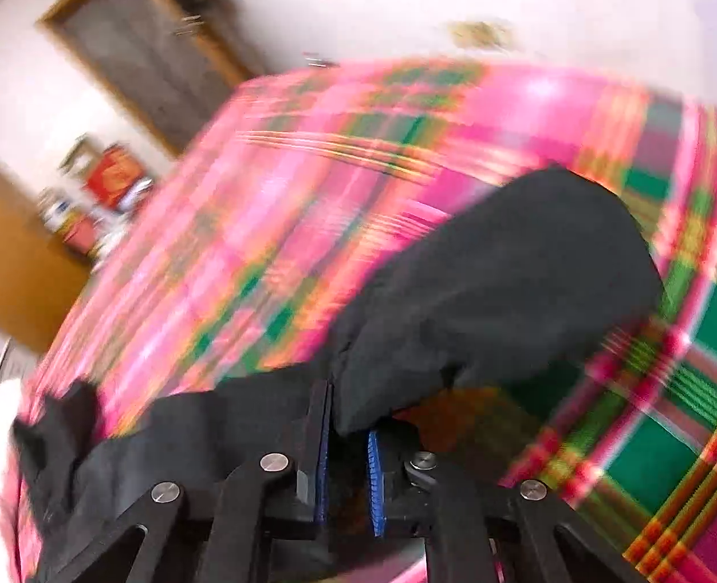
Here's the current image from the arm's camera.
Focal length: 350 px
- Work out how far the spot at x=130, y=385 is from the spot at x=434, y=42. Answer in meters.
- 1.321 m or so.
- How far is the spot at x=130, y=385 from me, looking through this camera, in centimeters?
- The depth is 40.5 cm.
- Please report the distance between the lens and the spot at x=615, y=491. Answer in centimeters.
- It's roughly 10.9 cm from the lens.
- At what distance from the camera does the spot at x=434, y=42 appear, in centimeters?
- Estimated at 100.1 cm.
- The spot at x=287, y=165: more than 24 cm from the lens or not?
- Yes
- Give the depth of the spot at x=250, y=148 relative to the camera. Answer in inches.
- I'd say 21.8 in.
